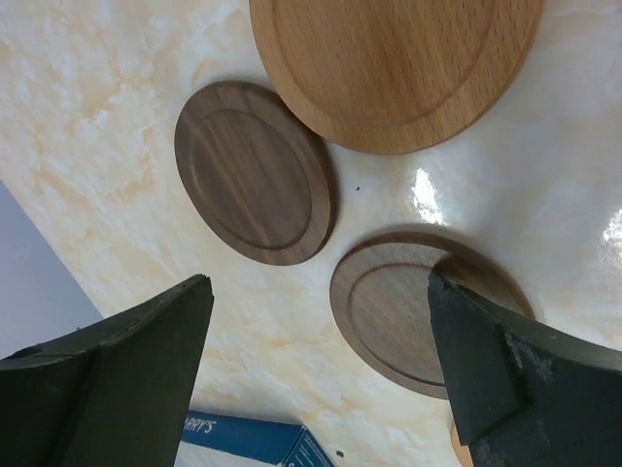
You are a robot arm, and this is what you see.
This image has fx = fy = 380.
- quick check: the light wooden round coaster at pixel <394, 67> left or right of the tool tip
- Right
- How far does the camera sit from the light wooden round coaster at pixel <394, 67>?
- About 117mm
